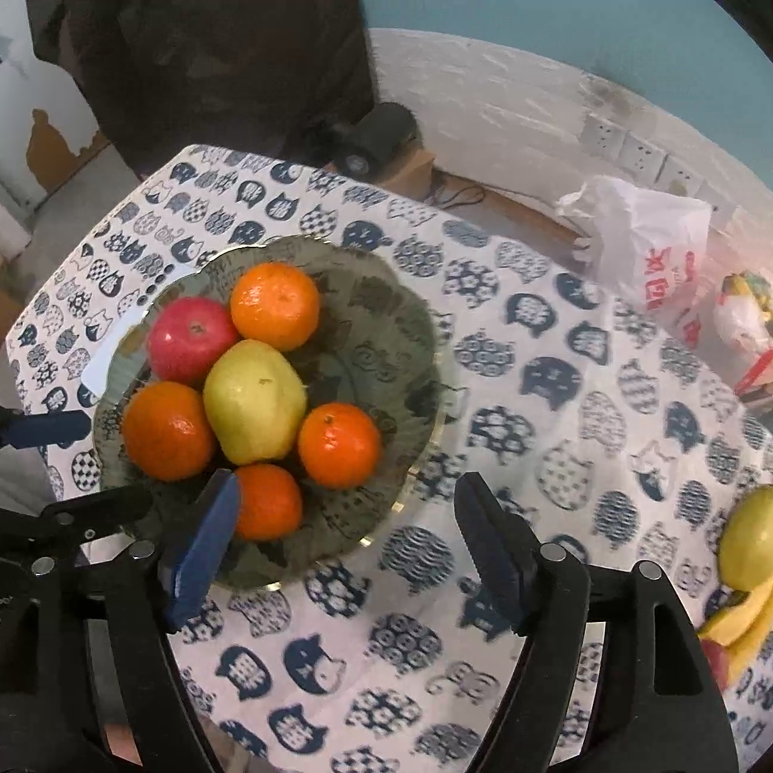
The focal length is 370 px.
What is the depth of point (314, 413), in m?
0.20
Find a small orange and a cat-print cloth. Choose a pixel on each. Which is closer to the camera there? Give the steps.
Small orange: at (274, 301), depth ≈ 23.8 cm
Cat-print cloth: at (598, 430), depth ≈ 19.1 cm
Comparison: 19.1 < 23.8
Closer: cat-print cloth
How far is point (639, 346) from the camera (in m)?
0.20
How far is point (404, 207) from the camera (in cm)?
29.1
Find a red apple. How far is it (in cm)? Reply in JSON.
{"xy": [191, 333], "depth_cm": 23.3}
